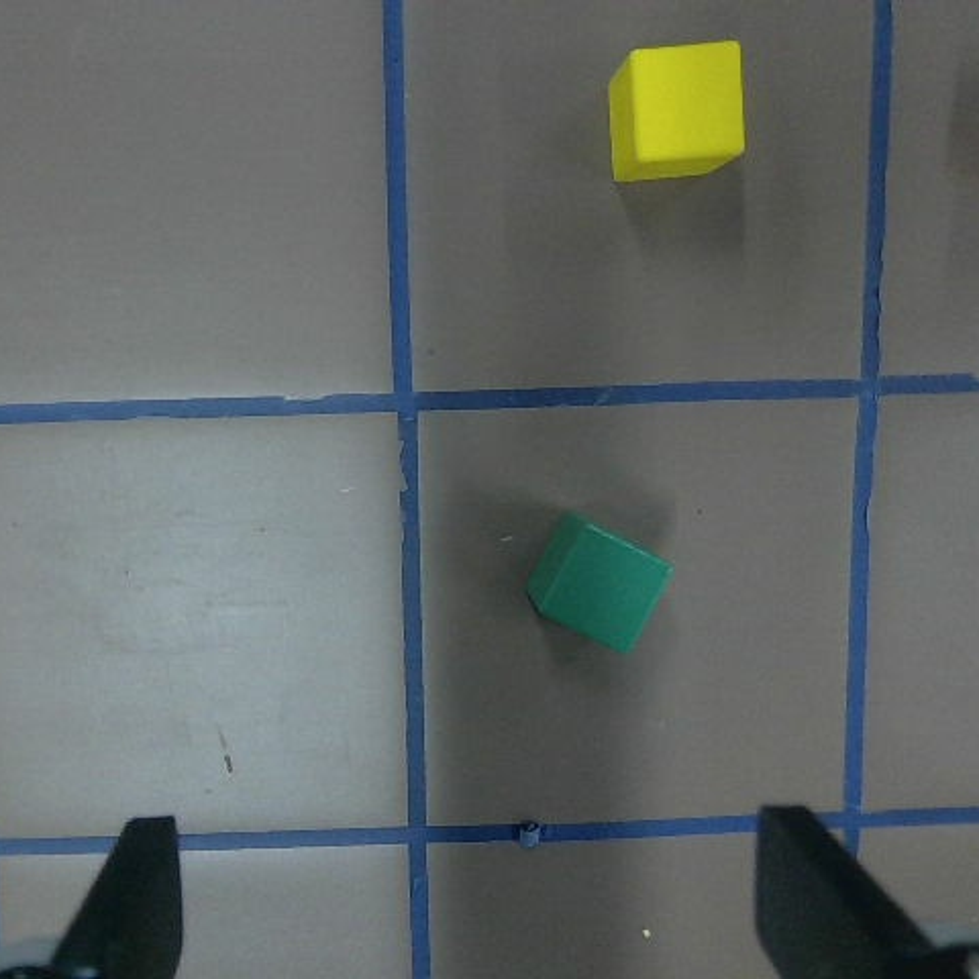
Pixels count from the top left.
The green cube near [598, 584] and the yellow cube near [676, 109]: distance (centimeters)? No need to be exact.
22 centimeters
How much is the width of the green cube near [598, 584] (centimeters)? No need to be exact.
6 centimeters
